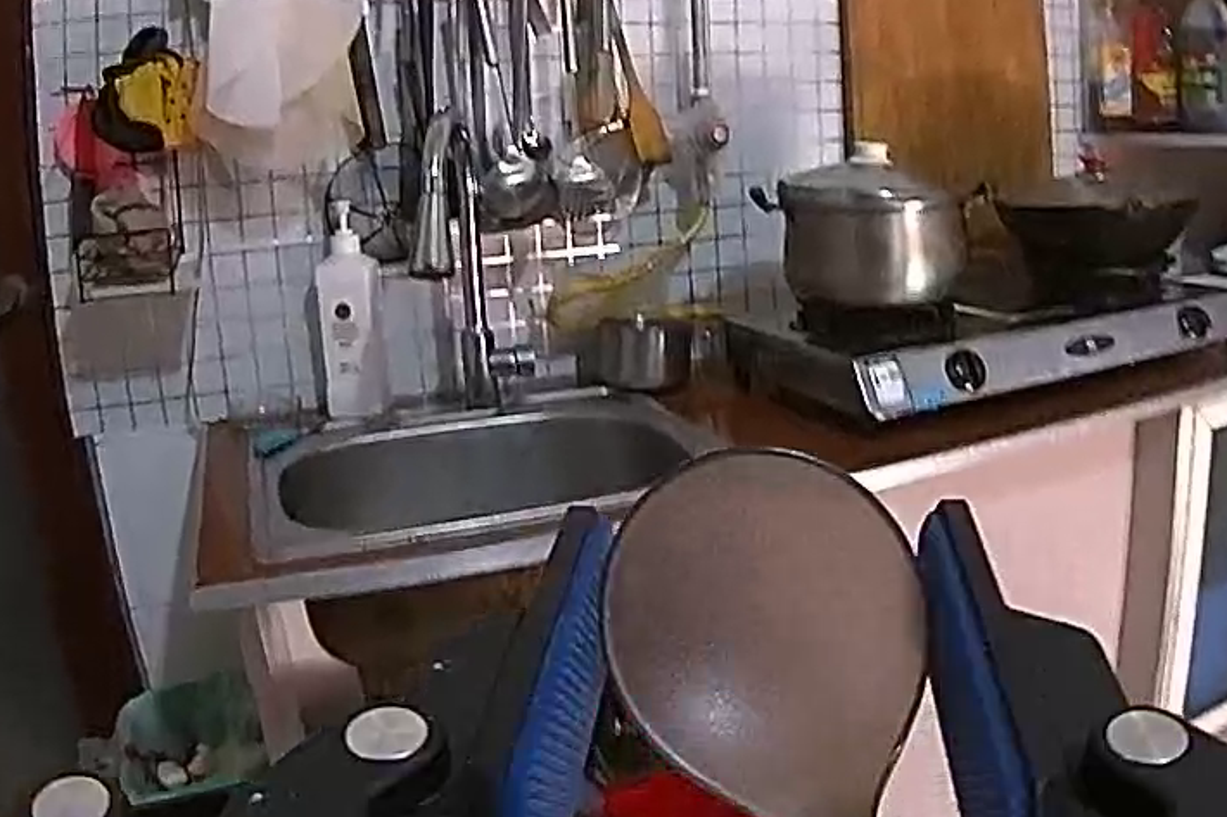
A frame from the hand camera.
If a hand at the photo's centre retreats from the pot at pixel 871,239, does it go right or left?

left

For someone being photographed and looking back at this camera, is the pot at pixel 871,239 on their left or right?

left

